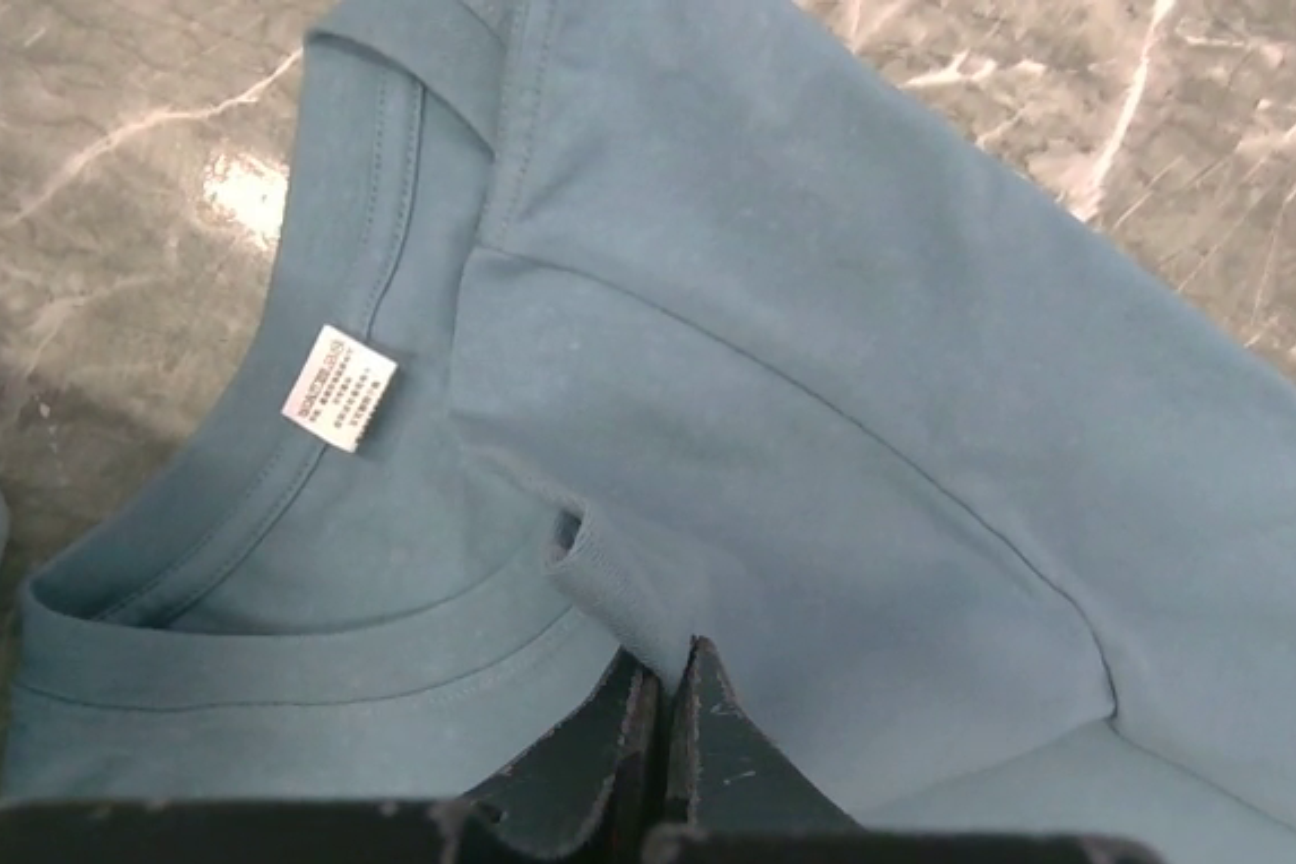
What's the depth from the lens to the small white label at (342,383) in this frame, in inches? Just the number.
8
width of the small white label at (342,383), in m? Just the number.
0.02
